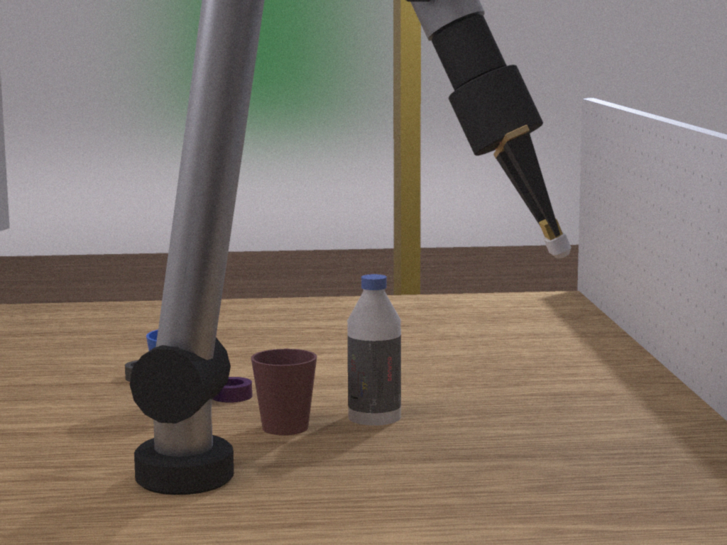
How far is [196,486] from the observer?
135.6 cm

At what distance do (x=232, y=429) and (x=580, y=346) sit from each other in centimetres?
60.2

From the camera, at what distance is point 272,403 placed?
1535 millimetres

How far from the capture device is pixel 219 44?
127.4 cm

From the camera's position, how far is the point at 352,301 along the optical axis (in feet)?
7.356

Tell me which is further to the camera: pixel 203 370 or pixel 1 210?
pixel 1 210

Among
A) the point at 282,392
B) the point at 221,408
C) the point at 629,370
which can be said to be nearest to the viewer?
the point at 282,392

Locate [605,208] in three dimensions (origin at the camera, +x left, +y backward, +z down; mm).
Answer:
(-385, -2125, -101)

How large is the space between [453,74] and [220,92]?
0.224 m

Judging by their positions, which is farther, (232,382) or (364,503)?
(232,382)

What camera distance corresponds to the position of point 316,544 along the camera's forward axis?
4.040ft

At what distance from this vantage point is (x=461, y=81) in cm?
125.8

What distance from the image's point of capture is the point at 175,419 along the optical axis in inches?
53.03

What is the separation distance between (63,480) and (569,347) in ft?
2.685

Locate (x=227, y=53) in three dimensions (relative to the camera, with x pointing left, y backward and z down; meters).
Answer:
(0.130, -1.275, -0.209)

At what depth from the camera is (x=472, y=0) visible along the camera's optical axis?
1.258 m

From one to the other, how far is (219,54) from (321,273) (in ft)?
14.676
